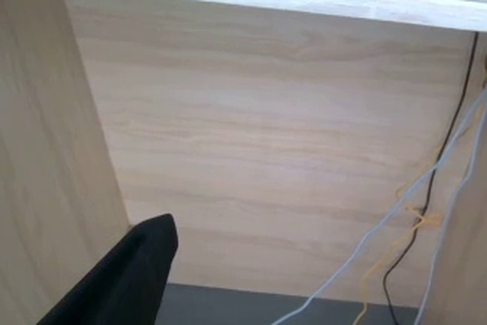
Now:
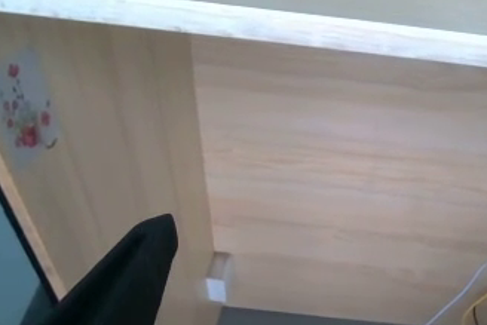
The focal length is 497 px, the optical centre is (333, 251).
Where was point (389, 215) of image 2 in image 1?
[287, 187]
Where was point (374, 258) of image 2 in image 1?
[282, 231]
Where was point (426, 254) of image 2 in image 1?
[330, 226]
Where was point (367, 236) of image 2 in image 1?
[270, 208]
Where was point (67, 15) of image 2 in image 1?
out of view
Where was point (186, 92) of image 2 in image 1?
[68, 63]
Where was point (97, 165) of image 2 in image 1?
out of view
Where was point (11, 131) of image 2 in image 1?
out of view
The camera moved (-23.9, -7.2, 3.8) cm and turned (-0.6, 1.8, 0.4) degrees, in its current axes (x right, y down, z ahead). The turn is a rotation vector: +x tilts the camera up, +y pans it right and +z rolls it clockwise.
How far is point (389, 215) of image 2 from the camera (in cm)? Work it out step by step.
Match in image 1: (287, 187)
Lens distortion: small
Without the rotation = (287, 187) rotated by (0.6, -1.8, -0.4) degrees = (271, 182)
Shift in x = 271 - 389 = -118 px
Pixels from centre = 271 - 333 = -62 px
Depth = (focal length · move right - pixels from centre · move ahead) / shift = (497 · (-23.9) - (-62) · 3.8) / (-118) = (-11878.3 - (-235.6)) / (-118) = -11642.7 / (-118) = 98.7 cm
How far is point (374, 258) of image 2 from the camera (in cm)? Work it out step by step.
Match in image 1: (282, 231)
Lens distortion: small
Without the rotation = (282, 231) rotated by (0.6, -1.8, -0.4) degrees = (266, 226)
Shift in x = 266 - 374 = -108 px
Pixels from centre = 266 - 333 = -67 px
Depth = (focal length · move right - pixels from centre · move ahead) / shift = (497 · (-23.9) - (-67) · 3.8) / (-108) = (-11878.3 - (-254.6)) / (-108) = -11623.7 / (-108) = 107.6 cm
